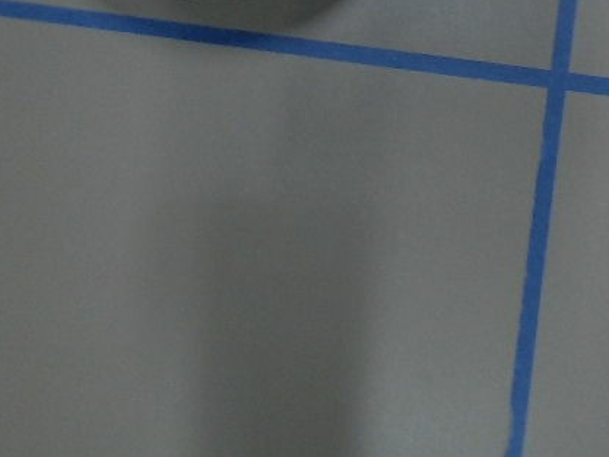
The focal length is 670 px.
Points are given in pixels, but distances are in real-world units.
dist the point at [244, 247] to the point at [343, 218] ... 5.9 cm
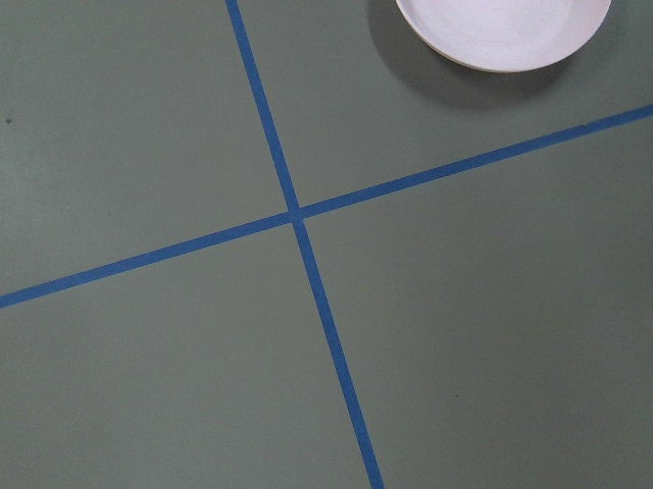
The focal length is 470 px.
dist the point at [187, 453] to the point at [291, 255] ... 18.4 cm
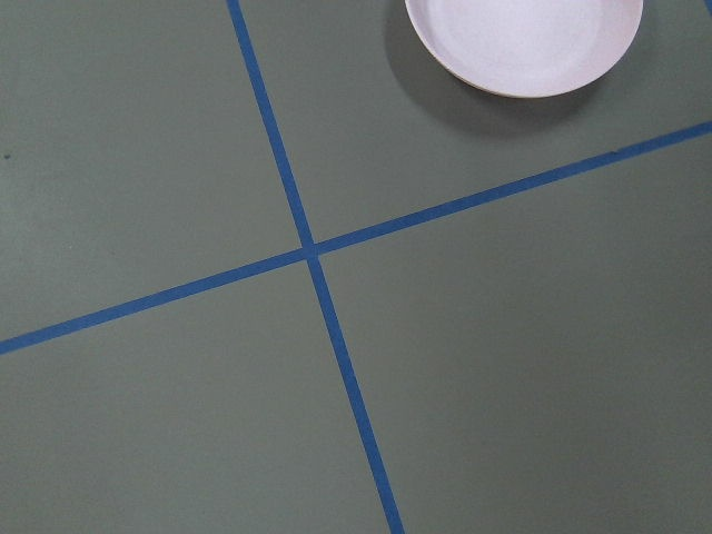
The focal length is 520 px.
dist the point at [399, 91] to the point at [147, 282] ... 26.3 cm
